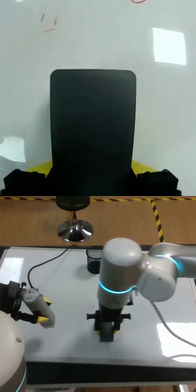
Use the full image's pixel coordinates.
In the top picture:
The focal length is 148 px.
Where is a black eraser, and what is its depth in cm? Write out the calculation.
Pixel: (92, 114)
Opposite edges: (51, 147), (133, 147)
Span in pixels = 133 - 51 = 82 px
Physical span ≈ 4.8 cm
Distance = focal length * physical span / span in pixels = 148 * 4.8 / 82 = 8.7 cm
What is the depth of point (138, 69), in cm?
13.0
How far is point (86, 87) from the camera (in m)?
0.079
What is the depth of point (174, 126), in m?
0.127
